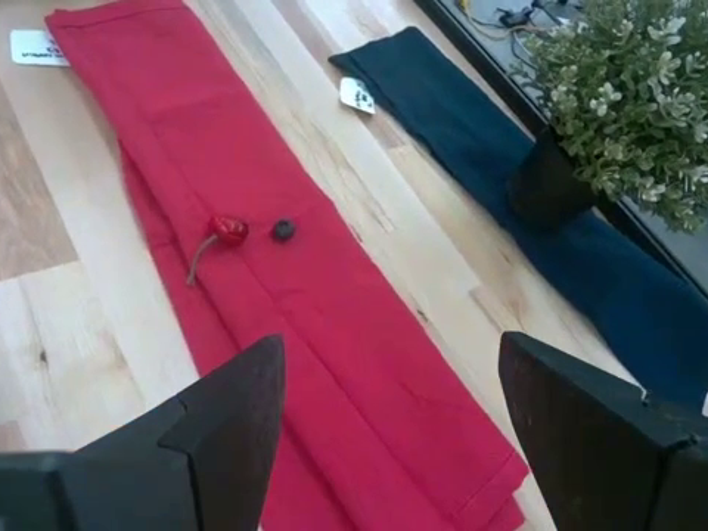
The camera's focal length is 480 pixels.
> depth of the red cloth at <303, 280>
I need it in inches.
12.3 in.
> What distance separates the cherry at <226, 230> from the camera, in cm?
29.3 cm.
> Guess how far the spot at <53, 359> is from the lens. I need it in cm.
23.5 cm.
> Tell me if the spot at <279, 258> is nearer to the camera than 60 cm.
Yes.
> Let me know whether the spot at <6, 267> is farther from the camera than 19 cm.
Yes.
